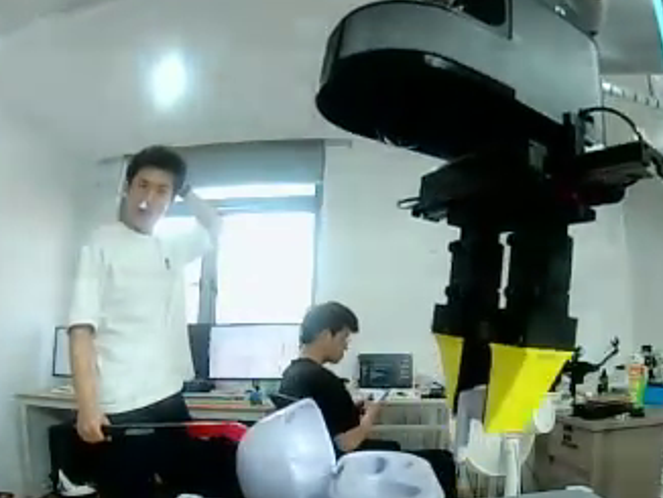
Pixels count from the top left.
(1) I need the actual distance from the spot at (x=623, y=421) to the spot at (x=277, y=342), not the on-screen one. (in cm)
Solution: 189.1 cm
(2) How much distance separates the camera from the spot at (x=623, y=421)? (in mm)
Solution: 1160 mm
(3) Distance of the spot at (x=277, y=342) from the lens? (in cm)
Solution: 248.1 cm
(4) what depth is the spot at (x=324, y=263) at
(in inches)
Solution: 116.5 in
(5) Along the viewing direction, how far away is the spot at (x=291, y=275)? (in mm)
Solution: 3026 mm
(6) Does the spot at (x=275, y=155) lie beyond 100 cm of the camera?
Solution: yep
